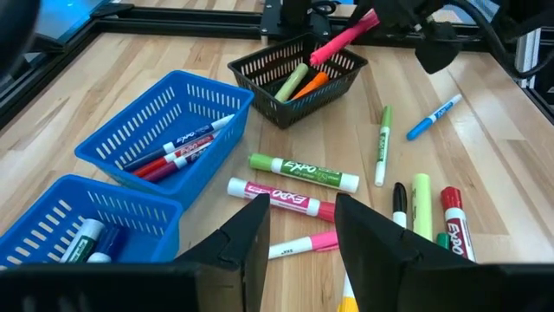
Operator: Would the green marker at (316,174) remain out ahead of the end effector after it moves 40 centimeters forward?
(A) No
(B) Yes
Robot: (A) No
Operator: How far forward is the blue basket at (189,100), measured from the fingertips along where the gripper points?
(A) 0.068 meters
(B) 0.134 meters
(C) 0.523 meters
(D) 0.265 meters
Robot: (D) 0.265 meters
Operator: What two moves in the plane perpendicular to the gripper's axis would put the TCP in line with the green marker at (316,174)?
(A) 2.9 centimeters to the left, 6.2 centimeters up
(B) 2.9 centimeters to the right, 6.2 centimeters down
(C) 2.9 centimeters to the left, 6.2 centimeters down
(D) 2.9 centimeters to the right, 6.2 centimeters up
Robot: (B) 2.9 centimeters to the right, 6.2 centimeters down
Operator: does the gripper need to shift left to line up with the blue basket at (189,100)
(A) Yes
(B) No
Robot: (A) Yes
